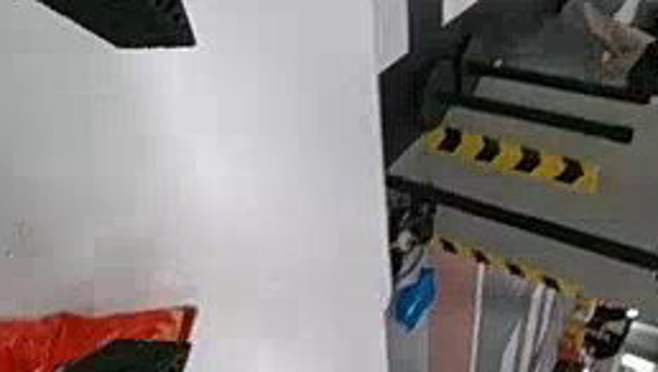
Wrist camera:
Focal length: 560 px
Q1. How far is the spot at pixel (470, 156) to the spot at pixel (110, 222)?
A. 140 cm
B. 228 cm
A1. B

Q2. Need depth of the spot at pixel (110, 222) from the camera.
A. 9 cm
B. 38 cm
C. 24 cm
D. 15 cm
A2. B

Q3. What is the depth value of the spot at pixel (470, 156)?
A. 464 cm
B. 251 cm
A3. B

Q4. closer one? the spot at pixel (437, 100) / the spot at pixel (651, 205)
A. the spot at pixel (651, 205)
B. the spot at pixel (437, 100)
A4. A

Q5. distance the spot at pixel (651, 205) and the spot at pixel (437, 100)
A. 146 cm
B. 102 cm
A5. B

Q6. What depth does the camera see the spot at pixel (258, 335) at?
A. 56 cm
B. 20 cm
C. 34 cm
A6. A

